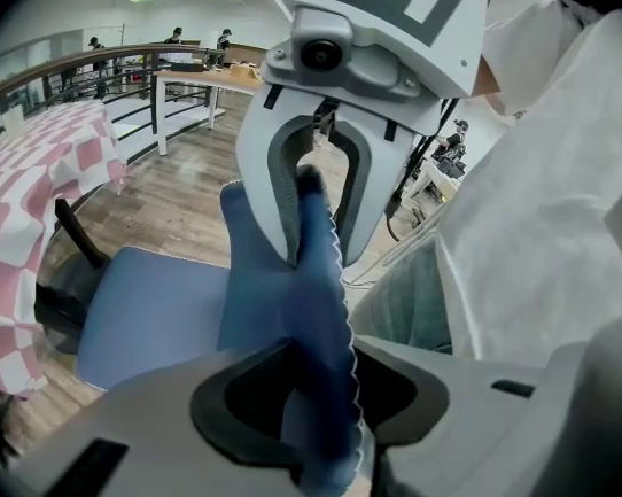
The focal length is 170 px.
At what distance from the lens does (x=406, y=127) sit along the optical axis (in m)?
0.096

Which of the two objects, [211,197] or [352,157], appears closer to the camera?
[352,157]

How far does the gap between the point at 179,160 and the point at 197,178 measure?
0.377 m

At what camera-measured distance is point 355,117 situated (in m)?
0.097

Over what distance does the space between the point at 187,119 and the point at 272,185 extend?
2.698m

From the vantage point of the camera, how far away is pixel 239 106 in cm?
272.8

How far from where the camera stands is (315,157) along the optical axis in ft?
7.440

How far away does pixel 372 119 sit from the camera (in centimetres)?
9.7

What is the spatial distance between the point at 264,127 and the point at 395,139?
0.285ft

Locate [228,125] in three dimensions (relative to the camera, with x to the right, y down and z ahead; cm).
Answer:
(-115.7, -173.0, 202.8)

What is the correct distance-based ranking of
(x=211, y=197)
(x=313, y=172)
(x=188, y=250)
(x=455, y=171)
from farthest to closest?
(x=455, y=171)
(x=211, y=197)
(x=188, y=250)
(x=313, y=172)

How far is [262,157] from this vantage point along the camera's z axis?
0.104 meters

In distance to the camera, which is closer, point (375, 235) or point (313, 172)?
point (313, 172)

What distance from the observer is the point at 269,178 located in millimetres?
107

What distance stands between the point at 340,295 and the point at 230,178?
1.593m

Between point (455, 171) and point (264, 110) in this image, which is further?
point (455, 171)

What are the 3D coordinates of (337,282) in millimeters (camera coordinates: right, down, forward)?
(14, 17, 86)

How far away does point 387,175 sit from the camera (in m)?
0.104

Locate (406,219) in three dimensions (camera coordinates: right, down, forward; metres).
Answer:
(1.338, -0.410, 2.216)

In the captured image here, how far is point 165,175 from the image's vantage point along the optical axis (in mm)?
1129

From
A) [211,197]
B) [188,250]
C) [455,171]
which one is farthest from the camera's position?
[455,171]

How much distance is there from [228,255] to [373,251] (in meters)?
1.160

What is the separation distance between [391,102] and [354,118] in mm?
29
